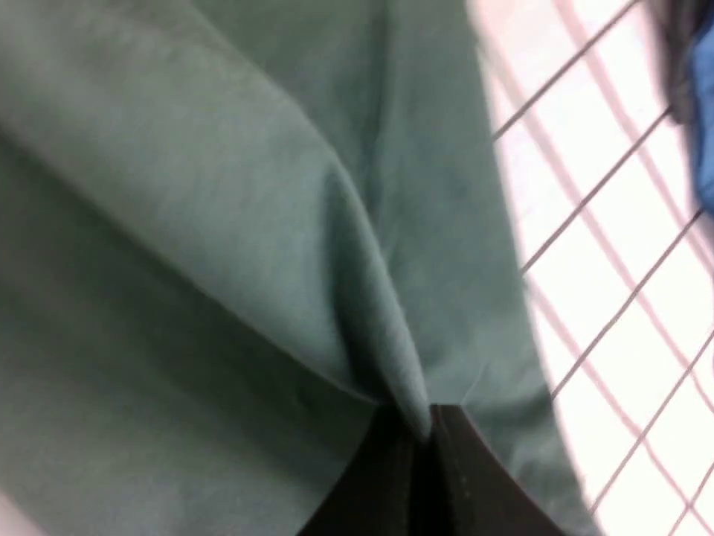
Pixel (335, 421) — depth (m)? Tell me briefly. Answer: 0.216 m.
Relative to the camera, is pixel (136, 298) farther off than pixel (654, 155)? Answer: no
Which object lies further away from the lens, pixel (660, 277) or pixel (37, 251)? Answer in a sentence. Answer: I'd go with pixel (660, 277).
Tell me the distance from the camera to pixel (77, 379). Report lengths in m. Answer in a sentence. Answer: Pixel (77, 379) sits about 0.195 m away.
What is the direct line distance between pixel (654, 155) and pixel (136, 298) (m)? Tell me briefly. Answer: About 0.231 m.
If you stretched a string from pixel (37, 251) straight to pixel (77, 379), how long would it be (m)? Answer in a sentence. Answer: It's about 0.037 m.
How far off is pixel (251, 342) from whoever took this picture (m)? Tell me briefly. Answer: Maybe 0.212 m.
